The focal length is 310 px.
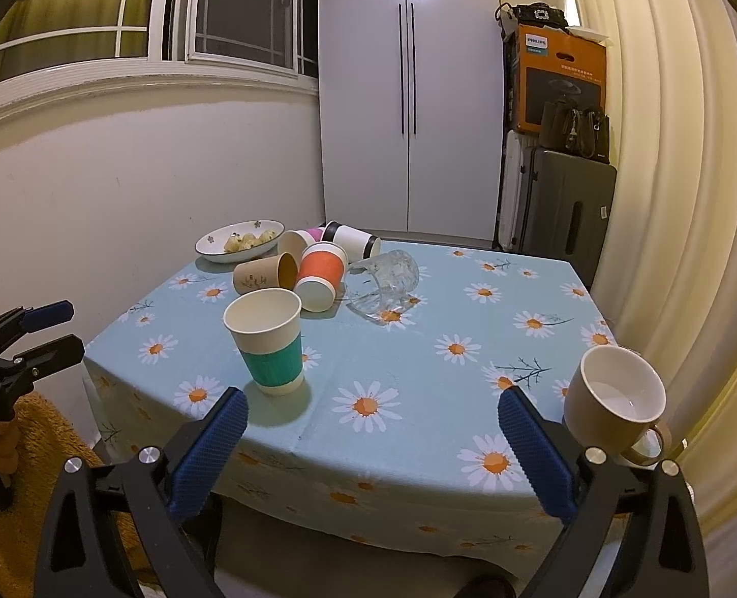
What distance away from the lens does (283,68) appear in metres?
1.168

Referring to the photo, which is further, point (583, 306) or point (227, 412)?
point (583, 306)

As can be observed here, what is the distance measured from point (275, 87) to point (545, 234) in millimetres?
1354

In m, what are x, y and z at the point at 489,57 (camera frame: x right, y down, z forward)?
(0.624, -1.260, 1.166)

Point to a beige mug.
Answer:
[615,405]

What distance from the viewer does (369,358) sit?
354 millimetres

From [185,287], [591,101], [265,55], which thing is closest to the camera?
[185,287]

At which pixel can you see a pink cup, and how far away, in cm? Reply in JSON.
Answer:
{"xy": [315, 233], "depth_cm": 54.9}

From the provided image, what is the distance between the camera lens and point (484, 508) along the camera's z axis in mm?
210

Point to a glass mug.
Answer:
(385,283)

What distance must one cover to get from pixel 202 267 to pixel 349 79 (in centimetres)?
144.0

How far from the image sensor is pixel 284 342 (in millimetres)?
272

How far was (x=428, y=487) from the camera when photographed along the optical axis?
21.6 cm

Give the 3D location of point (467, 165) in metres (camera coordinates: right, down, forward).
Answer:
(0.533, -0.724, 1.522)

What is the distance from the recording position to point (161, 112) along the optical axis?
646mm

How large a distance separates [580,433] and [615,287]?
3.841 feet

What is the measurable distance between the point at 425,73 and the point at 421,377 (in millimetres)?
1630

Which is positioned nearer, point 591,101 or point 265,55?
point 591,101

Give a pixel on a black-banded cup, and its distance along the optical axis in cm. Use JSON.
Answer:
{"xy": [355, 240], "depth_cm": 53.2}

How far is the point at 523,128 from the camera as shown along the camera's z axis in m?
1.117

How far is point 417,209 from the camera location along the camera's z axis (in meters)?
1.726
